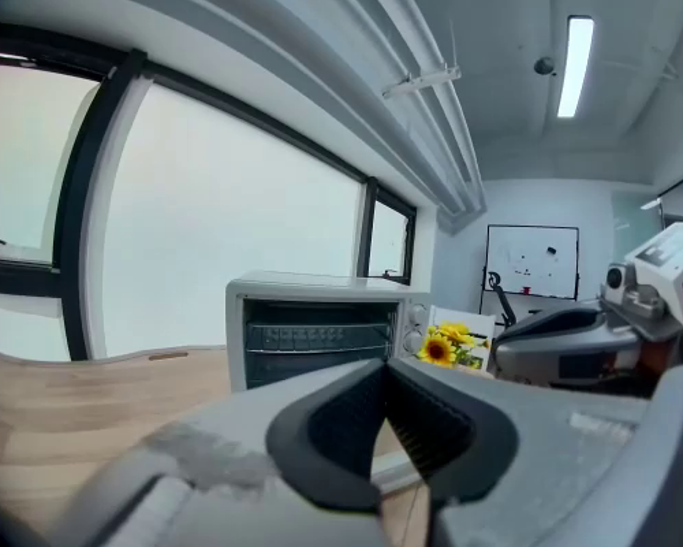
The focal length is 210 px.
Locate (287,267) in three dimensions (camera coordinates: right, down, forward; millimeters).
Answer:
(-338, -36, 1298)

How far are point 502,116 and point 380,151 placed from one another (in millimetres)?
2173

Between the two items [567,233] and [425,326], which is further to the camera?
[567,233]

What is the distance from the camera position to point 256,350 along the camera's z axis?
0.40m

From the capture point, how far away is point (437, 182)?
1.89 meters

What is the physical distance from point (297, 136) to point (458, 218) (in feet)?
8.23

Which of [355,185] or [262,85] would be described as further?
[355,185]

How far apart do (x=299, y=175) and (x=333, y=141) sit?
1.014ft

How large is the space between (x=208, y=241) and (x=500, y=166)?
3.37m

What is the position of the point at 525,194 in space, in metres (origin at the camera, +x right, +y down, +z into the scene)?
(2.374, -0.999, 1.926)

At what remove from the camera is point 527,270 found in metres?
1.89

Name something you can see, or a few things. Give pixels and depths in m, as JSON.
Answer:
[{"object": "oven", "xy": [318, 331], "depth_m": 0.434}]

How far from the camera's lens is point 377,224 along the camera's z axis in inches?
74.43

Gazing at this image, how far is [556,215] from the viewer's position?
1.65 m

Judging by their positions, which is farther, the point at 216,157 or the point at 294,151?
the point at 294,151

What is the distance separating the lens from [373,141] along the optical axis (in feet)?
3.86

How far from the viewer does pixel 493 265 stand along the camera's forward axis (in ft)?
7.22

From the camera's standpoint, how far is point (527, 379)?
3.78 inches
